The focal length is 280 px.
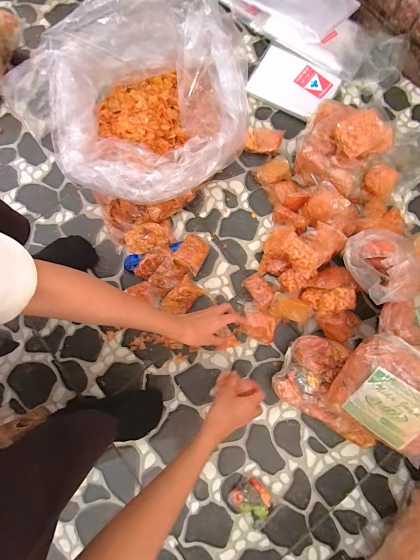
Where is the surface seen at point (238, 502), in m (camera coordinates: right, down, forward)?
(0.049, 0.384, 0.485)

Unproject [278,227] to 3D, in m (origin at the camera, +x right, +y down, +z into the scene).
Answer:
(0.137, -0.105, 0.555)

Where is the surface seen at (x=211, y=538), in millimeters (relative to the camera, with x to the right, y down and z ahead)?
(3, 447, 486)

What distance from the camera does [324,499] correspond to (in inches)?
19.60

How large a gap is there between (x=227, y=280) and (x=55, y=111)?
1.406ft

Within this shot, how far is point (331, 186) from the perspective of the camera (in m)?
0.514

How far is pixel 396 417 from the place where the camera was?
15.59 inches

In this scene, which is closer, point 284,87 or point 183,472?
point 183,472

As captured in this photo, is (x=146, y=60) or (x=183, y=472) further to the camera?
(x=146, y=60)

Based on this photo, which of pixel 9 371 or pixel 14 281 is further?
pixel 9 371

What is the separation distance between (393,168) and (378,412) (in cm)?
45.0

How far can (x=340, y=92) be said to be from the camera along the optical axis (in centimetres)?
61.3

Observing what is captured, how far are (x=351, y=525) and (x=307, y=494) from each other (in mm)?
81

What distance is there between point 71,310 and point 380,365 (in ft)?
1.373

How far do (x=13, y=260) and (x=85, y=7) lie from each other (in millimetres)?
444

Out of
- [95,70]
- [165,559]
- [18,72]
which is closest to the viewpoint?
[165,559]

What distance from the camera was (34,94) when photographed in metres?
0.580

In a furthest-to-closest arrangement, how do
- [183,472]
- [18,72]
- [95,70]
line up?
[18,72]
[95,70]
[183,472]

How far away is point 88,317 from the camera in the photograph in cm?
33.9

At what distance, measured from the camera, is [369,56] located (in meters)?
0.602

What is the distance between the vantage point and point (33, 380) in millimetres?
548

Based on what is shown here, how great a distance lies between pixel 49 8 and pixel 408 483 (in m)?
1.253

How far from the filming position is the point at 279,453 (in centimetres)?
51.2
